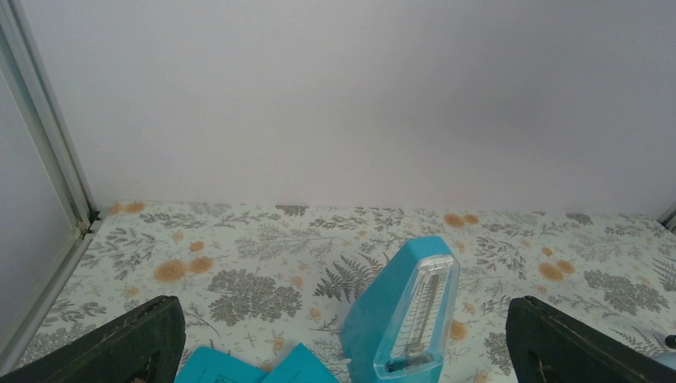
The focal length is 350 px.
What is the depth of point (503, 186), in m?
0.672
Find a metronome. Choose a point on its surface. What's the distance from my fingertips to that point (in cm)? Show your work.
Where the fingertips would meet: pixel (346, 315), depth ≈ 9.5 cm
Metronome: pixel (400, 317), depth ≈ 32.0 cm
Ahead = object depth - fingertip depth = 32.0 - 9.5 = 22.5 cm
Right of the fingertips ≈ 5.5 cm
Down from the fingertips ≈ 8.3 cm
Distance = √(ahead² + right² + down²) = √(22.5² + 5.5² + 8.3²) = 24.6 cm
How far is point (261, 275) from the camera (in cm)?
49.8
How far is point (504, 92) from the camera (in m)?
0.547
